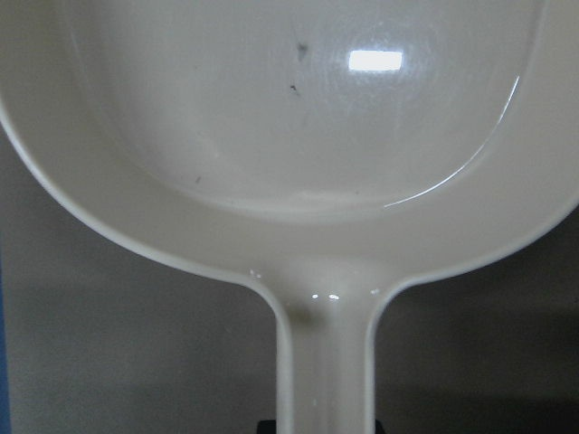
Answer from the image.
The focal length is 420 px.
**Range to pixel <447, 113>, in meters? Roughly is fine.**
~0.18 m.

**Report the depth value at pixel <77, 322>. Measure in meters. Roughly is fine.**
~0.24 m.

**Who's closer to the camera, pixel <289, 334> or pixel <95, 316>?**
Pixel <289, 334>.

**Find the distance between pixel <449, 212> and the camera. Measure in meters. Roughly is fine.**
~0.17 m.

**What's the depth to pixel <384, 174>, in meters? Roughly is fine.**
~0.19 m.

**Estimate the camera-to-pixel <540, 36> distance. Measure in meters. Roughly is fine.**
~0.18 m.

